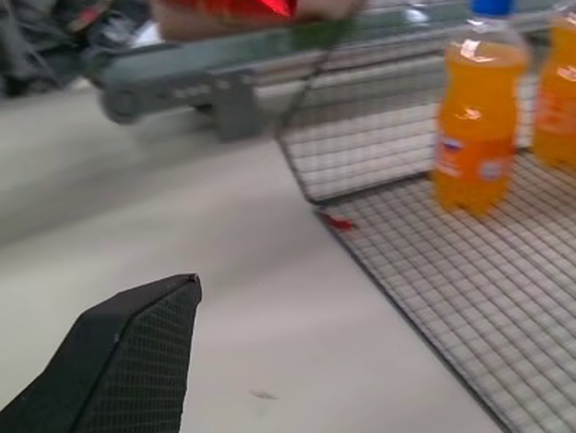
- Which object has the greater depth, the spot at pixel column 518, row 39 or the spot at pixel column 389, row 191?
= spot at pixel column 389, row 191
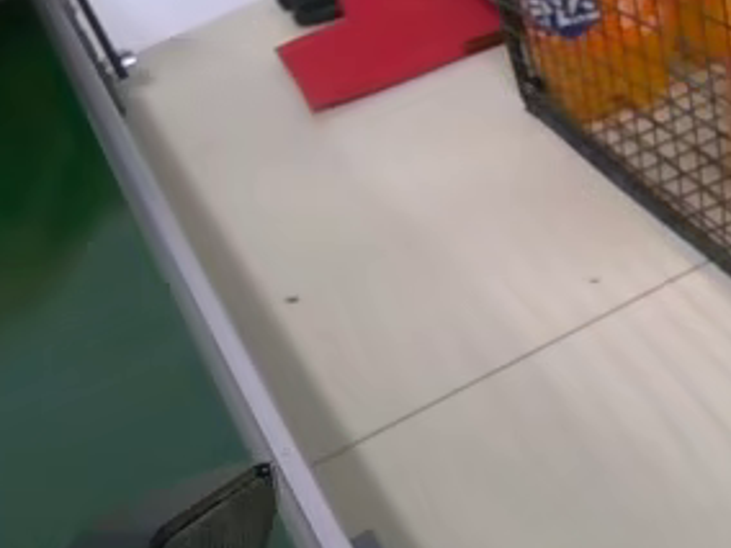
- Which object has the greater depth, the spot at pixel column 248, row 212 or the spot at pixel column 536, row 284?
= spot at pixel column 248, row 212
